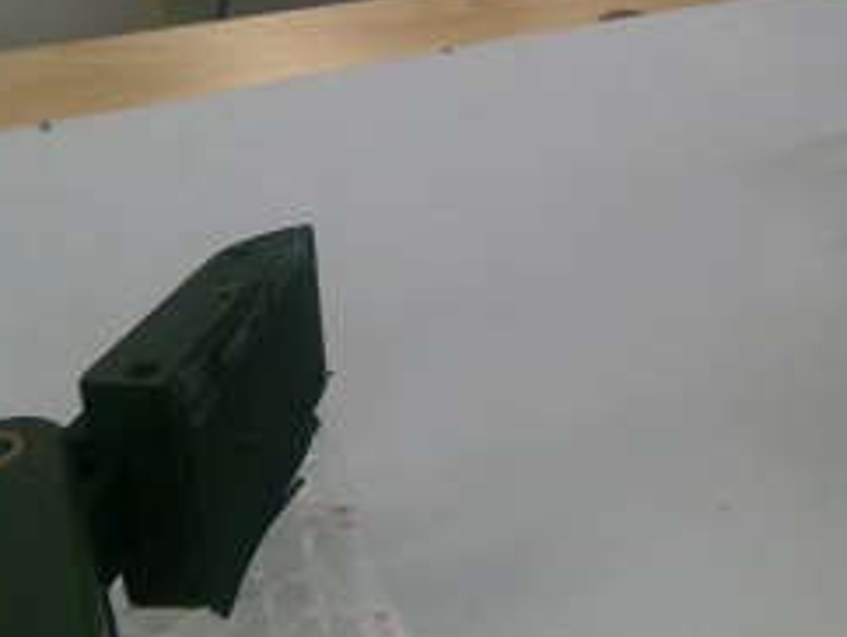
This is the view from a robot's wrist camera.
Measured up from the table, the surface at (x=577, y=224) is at zero centimetres.
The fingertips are fourteen centimetres off the table.
